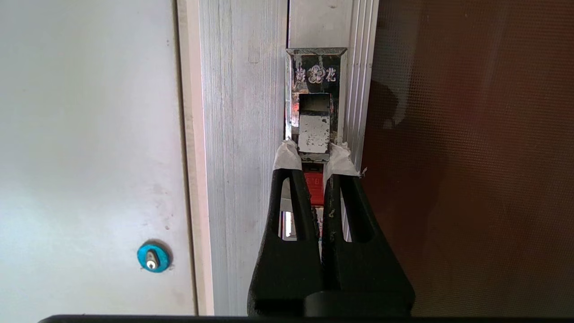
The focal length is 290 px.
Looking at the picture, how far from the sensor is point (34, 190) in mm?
406

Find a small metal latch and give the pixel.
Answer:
(315,89)

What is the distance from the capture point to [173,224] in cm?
41.0

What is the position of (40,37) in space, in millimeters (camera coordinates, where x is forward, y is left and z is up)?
(347, 297, 150)

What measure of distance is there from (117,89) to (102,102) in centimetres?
2.8

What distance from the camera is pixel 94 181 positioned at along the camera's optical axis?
0.396 metres

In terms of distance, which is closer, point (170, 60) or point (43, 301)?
point (170, 60)

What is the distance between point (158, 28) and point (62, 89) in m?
0.153

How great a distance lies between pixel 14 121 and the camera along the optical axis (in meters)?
0.380

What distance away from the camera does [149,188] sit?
393 mm

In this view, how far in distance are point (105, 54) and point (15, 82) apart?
13.2cm

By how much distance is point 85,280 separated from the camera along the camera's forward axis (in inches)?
17.72

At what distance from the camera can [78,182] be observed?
398mm

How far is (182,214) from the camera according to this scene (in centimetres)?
40.6

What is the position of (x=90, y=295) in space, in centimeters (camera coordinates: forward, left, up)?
(46.3, 31.7, -21.5)

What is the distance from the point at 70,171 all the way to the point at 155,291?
22.2cm
